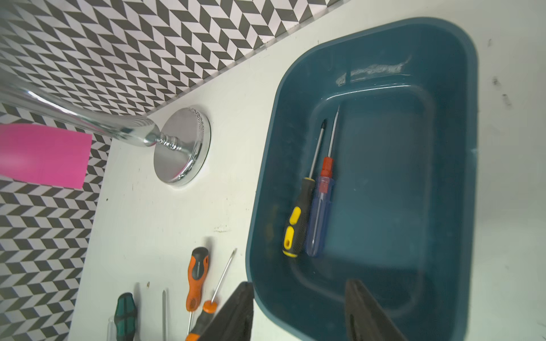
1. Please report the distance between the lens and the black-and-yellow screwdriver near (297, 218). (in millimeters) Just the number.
206
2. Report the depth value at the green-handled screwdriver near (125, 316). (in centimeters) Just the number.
32.7
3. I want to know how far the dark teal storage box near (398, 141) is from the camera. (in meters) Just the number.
0.195
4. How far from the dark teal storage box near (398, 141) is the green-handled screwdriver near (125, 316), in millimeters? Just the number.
485
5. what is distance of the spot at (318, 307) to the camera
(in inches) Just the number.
6.9
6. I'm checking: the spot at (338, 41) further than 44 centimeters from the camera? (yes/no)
No.
